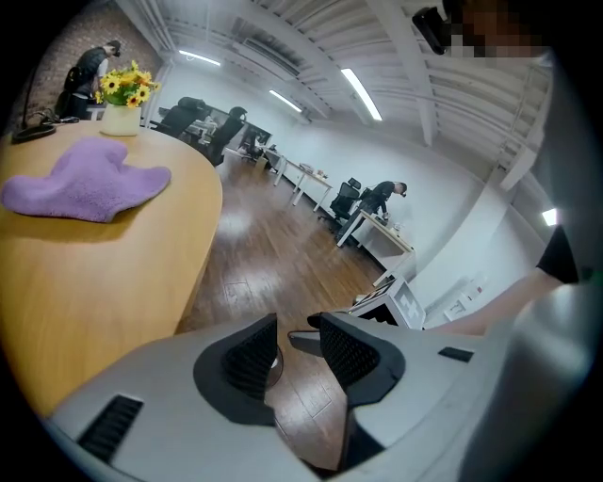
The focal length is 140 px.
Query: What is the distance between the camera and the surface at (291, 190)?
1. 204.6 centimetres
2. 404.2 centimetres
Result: 2. 404.2 centimetres
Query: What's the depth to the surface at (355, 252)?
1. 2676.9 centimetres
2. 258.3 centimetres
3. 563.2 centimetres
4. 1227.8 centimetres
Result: 2. 258.3 centimetres
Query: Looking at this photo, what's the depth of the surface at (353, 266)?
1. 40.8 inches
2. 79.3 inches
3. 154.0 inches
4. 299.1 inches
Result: 2. 79.3 inches
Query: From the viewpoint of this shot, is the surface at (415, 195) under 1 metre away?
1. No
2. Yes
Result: 1. No
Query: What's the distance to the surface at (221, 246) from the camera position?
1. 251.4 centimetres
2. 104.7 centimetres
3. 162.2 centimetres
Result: 2. 104.7 centimetres
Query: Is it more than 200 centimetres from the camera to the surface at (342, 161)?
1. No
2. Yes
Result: 2. Yes
